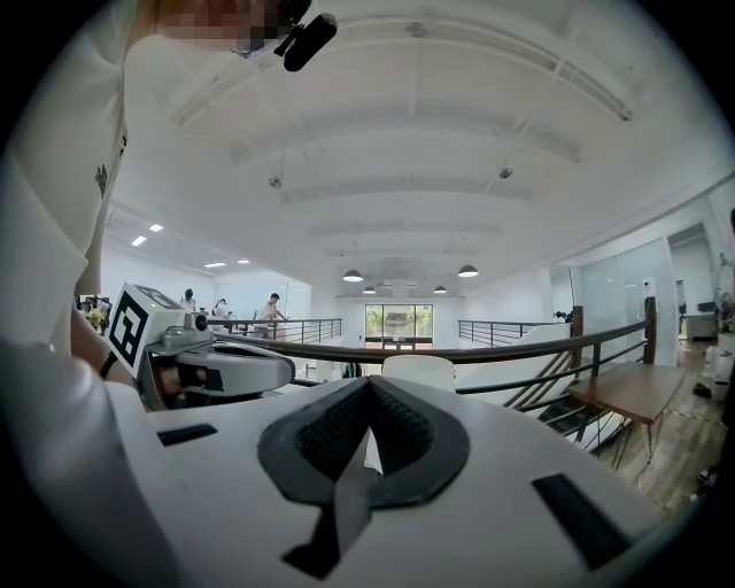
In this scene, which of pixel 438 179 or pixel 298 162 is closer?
pixel 298 162

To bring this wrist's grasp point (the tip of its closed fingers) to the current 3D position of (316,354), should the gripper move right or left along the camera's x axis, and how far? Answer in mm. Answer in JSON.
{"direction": "left", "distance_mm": 301}

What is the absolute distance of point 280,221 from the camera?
4.141 metres

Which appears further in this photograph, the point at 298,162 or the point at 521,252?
the point at 521,252

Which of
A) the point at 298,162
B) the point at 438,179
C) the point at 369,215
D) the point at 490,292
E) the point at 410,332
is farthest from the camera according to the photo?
the point at 410,332

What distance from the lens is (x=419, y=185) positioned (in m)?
3.140

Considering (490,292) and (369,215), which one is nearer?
(369,215)

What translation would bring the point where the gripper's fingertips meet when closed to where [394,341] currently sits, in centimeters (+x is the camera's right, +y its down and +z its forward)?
(113.4, 214.0, 738.8)

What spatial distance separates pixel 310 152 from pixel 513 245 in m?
5.091

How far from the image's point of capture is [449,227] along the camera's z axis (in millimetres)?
4385

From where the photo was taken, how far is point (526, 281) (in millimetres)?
3478

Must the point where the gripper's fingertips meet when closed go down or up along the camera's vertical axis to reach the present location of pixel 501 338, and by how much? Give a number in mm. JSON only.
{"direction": "down", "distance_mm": 1350}

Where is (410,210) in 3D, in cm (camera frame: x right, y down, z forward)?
(101.2, -200.1, 394.1)

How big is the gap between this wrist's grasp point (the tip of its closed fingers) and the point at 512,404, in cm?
330.5

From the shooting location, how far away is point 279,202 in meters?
3.487

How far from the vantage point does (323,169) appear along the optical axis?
274.4 cm

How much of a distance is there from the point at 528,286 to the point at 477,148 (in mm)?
3404

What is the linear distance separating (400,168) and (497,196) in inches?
87.57

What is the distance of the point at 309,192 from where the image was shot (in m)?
3.330

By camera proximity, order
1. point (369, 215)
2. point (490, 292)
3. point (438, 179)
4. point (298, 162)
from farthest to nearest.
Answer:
point (490, 292) → point (369, 215) → point (438, 179) → point (298, 162)

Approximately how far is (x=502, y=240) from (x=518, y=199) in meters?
1.641

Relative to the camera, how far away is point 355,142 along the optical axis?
2.201m

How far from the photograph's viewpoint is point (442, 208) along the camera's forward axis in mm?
3732

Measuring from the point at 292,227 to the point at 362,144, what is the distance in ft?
10.177

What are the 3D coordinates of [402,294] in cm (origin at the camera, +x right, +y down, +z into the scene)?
(138.7, 8.7, 710.4)

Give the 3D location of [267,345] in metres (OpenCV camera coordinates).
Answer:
(-0.671, 0.346, 1.017)

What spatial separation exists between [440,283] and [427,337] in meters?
2.460
